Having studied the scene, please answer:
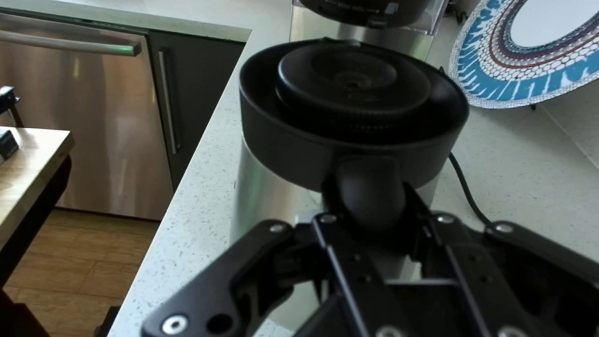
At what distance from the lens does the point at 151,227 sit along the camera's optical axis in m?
1.446

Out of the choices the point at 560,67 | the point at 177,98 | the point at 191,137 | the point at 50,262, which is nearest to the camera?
the point at 560,67

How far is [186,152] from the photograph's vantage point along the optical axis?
3.712 ft

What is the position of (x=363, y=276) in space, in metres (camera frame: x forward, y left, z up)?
(0.089, -0.016, -0.028)

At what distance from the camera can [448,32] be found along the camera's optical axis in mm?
966

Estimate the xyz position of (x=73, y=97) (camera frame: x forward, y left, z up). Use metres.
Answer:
(0.997, 0.663, 0.211)

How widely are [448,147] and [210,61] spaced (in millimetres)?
846

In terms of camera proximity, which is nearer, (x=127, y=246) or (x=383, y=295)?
(x=383, y=295)

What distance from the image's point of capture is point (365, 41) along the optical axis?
269 millimetres

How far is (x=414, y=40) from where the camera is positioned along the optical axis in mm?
366

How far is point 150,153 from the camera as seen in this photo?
1.132 metres

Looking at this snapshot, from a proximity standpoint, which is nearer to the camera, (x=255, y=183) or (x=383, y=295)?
(x=383, y=295)

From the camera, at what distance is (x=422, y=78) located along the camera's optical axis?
0.187m

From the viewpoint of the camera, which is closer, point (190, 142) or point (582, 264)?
point (582, 264)

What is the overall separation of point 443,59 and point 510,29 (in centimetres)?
15.5

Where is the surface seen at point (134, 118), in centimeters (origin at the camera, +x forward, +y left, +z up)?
(103.4, 50.4, 15.5)

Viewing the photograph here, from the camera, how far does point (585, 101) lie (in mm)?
620

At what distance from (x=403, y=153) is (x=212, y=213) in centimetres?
28.5

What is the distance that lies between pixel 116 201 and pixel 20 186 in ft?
2.806

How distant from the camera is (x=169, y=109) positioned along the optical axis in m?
0.979

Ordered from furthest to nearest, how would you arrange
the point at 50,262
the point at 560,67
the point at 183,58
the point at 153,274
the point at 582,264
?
1. the point at 50,262
2. the point at 183,58
3. the point at 560,67
4. the point at 153,274
5. the point at 582,264

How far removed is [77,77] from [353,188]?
1.065m

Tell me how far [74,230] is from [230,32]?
1092 millimetres
